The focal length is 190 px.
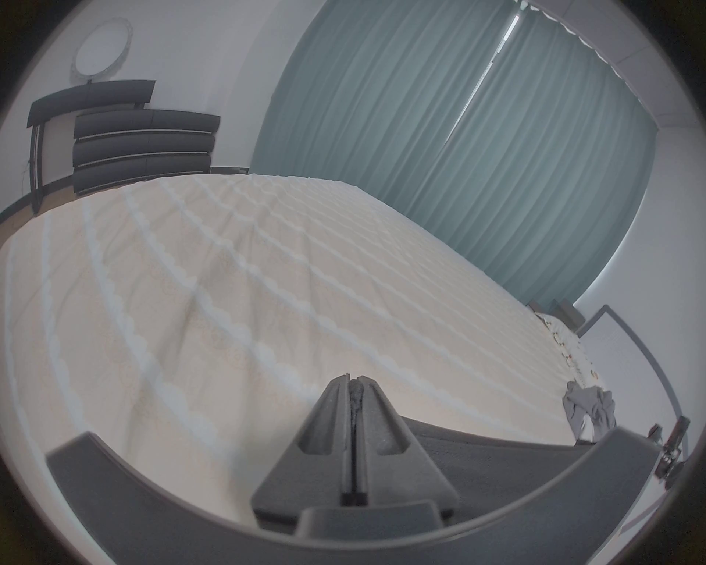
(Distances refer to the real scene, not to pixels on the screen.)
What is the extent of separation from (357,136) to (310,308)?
1.549 m

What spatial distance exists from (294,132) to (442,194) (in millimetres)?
1371

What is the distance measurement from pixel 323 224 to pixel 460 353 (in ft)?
1.228

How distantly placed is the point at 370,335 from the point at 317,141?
172.8 centimetres

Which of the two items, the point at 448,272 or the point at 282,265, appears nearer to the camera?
the point at 282,265

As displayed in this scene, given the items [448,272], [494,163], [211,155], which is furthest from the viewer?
[211,155]

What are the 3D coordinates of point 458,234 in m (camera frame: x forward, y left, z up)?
(1.271, -0.780, 0.356)

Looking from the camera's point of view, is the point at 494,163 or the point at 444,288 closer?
the point at 444,288

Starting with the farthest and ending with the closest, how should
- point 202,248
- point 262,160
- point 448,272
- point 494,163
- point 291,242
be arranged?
point 262,160, point 494,163, point 448,272, point 291,242, point 202,248

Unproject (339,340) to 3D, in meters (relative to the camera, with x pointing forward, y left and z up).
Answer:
(0.202, 0.013, -0.063)

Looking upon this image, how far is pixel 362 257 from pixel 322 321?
0.651ft

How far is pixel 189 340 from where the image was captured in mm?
125

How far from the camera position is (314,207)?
48.4 cm

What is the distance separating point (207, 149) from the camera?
1.198m

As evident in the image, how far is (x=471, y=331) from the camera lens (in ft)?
1.180

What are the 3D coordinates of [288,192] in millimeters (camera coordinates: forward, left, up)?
(482, 174, 247)

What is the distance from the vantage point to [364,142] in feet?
4.117

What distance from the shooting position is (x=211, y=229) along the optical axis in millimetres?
236

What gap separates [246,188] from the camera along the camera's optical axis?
390 millimetres

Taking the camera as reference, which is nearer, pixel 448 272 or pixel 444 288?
pixel 444 288

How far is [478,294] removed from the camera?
1.937ft

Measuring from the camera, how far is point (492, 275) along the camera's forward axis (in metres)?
1.278

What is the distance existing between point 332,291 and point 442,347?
191 millimetres
